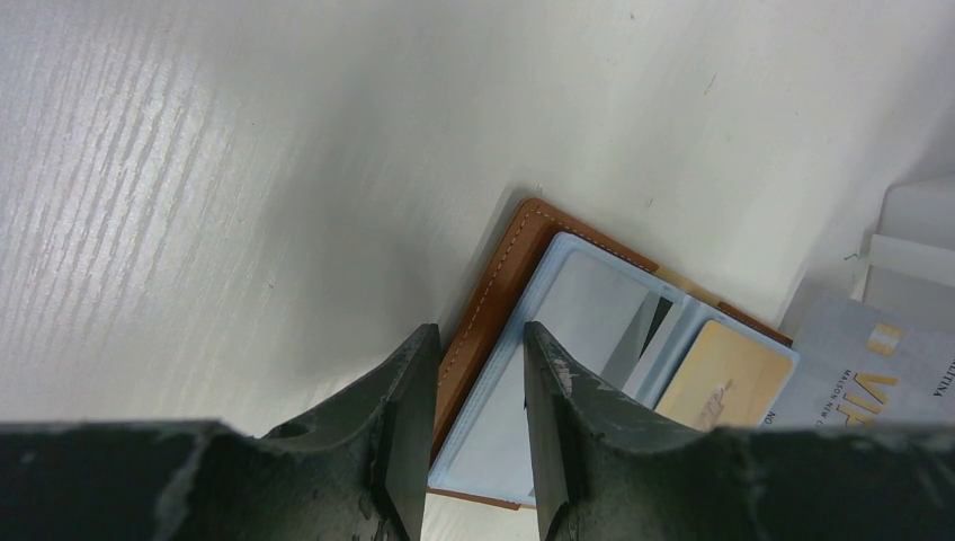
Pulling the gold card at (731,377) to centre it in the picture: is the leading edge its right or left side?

left

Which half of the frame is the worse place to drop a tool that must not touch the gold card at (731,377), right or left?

right

